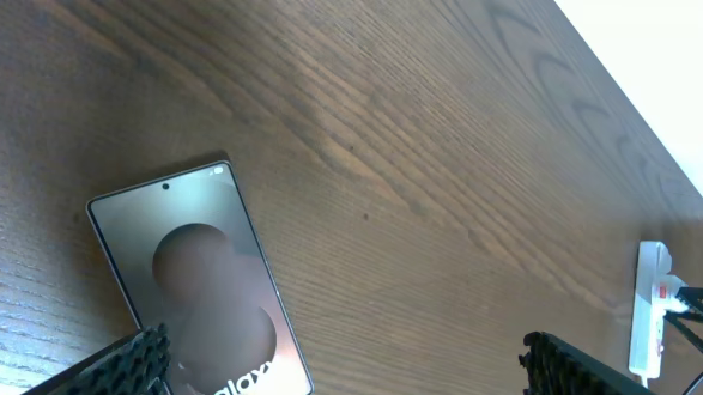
**How far in the gripper's pointing direction does the phone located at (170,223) lie beyond the fingertips? Reply in plain English.**
The remaining forward travel before the fingers are even with the phone is 11.8 cm.

**To grab the phone, do I steer left or right? Reply in plain English.**
To reach the phone, the hand has to go left.

